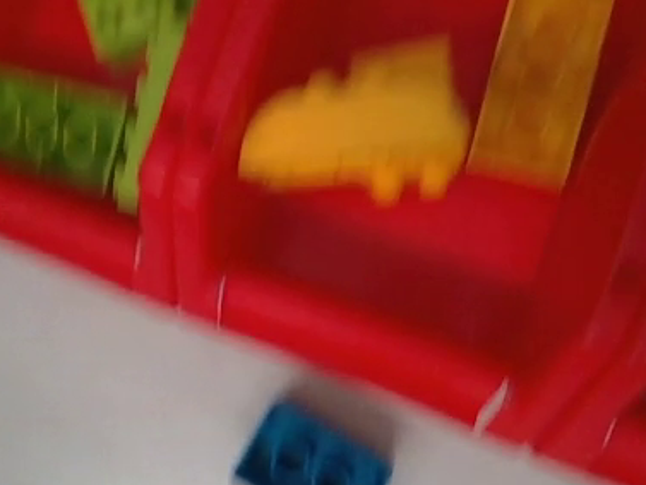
The distance from the camera to the spot at (218, 477) is two hundred fifty-two millimetres.
For the spot at (324, 276) versus the spot at (206, 131), closer to the camera is the spot at (206, 131).
From the camera's viewpoint, the farther of the spot at (532, 364) and the spot at (33, 137) is the spot at (33, 137).
The estimated depth of the spot at (360, 353) from the camera is two hundred seven millimetres.
